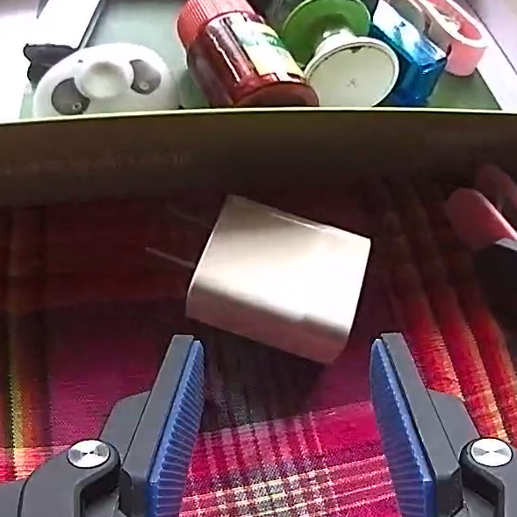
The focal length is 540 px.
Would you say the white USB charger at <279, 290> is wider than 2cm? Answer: yep
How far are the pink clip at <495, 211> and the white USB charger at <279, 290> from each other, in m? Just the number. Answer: 0.07
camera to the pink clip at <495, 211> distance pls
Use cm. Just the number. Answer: 16
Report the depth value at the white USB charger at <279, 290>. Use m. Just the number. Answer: 0.13
